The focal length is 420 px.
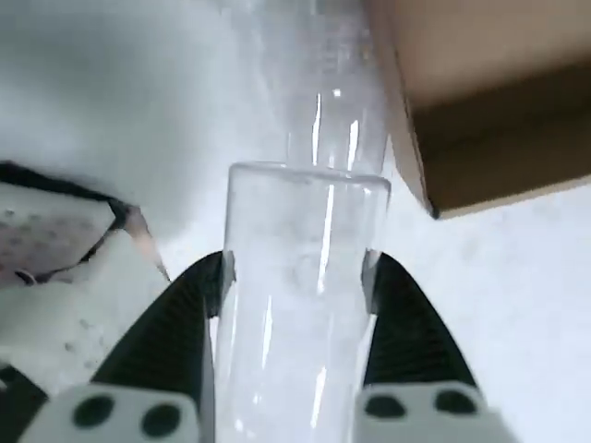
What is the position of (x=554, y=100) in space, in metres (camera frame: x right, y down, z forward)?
(0.118, -0.057, 0.197)

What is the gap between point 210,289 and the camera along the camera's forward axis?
118 mm

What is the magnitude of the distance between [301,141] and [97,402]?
0.14m

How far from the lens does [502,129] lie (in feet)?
0.66

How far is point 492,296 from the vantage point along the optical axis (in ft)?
0.79

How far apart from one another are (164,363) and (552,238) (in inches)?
8.43

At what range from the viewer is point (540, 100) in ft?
0.64

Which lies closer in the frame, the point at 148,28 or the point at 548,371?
the point at 148,28

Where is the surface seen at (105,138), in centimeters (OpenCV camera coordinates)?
(-9.2, -3.9, 19.5)

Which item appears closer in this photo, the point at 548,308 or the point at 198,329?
the point at 198,329

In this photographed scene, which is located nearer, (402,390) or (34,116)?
(402,390)

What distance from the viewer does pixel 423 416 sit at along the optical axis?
7.4 centimetres

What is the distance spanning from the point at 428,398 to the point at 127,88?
17.4cm

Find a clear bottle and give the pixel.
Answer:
(305, 305)

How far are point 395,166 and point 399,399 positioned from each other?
0.14m

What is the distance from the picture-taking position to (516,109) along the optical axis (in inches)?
7.77

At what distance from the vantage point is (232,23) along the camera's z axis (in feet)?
0.57

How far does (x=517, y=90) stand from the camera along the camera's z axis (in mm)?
194
